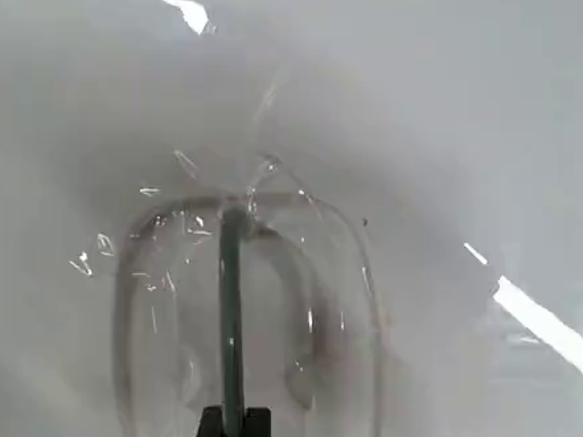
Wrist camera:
Give me the depth of the spot at pixel <144, 392>. Reply in plain English.
Depth: 19.2 cm.
Estimate the distance between the camera and the spot at pixel <349, 184>. Reply in plain English.
Approximately 18.2 cm.
From where this photo was taken, how far away is the spot at pixel <286, 329>? Reply in plain English.
Estimated at 18.4 cm.
Compute the norm of the vector from the spot at pixel <286, 329> to the spot at pixel <259, 252>. Reply in plain English.
Around 2.9 cm.
